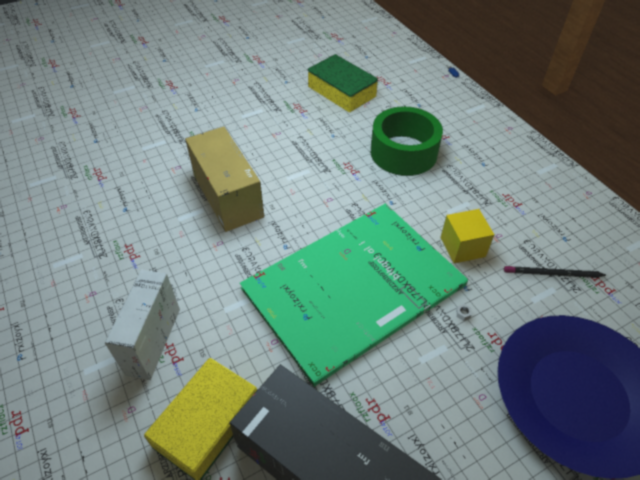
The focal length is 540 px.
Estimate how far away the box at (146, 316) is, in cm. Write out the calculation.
True size ≈ 11.1 cm
Endpoints: (123, 372), (164, 273)
Size in pixels = √((164 − 123)² + (372 − 273)²) = 107 px
Depth = focal length × true size ÷ size in pixels = 540 × 11.1 ÷ 107 = 56.0 cm
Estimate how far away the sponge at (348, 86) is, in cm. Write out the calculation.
True size ≈ 11.1 cm
Endpoints: (313, 65), (370, 99)
Size in pixels = √((370 − 313)² + (99 − 65)²) = 66 px
Depth = focal length × true size ÷ size in pixels = 540 × 11.1 ÷ 66 = 90.8 cm
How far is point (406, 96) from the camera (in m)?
0.90
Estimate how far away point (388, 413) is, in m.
0.56
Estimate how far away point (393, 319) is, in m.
0.61
